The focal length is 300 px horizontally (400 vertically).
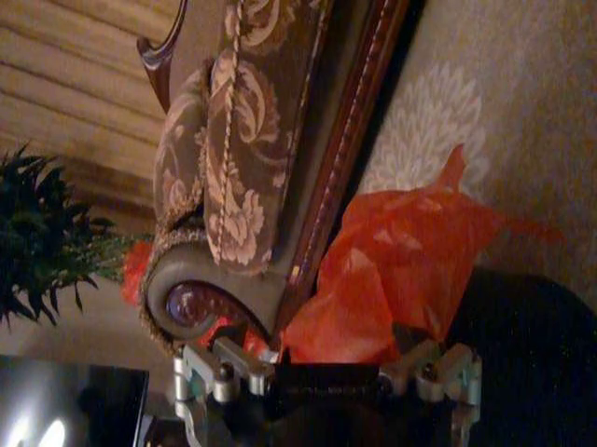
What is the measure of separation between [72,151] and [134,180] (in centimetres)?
43.7

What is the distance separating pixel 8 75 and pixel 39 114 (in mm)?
222

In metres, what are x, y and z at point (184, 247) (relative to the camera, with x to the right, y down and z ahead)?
(-0.370, 0.042, 0.951)

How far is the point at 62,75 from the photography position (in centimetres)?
204.6

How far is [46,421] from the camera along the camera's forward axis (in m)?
1.855

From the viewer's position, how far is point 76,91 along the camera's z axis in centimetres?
208.9

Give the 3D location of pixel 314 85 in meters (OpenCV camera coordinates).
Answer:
(0.032, -0.269, 0.749)

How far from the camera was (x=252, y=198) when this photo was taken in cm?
78.0

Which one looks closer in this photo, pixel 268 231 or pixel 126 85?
pixel 268 231

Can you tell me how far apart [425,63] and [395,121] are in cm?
13.4

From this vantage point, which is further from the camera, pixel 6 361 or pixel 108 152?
pixel 108 152

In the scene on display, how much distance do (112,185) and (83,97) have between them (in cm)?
51.2

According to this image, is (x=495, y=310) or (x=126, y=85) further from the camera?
(x=126, y=85)

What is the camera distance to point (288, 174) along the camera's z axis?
765mm

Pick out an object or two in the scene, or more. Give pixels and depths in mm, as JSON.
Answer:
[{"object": "dark spiky plant", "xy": [47, 238], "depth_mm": 1786}]

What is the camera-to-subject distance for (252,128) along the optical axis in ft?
2.318

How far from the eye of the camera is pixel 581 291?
1.198ft

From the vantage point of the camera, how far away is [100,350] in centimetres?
216.2
